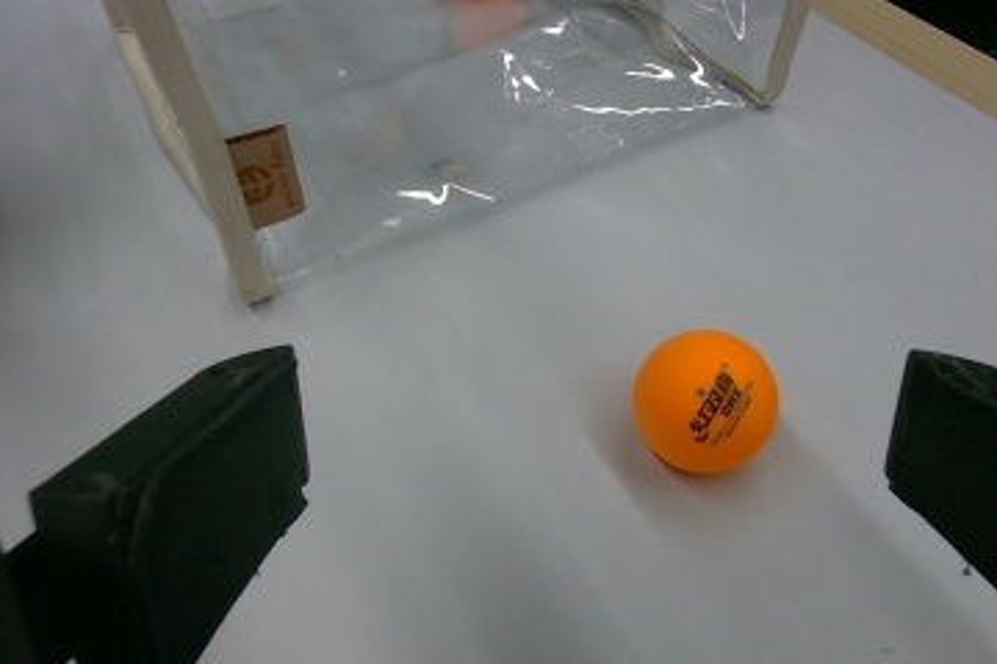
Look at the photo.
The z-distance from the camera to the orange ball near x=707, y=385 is 15 centimetres.
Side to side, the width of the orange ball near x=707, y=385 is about 4 centimetres.
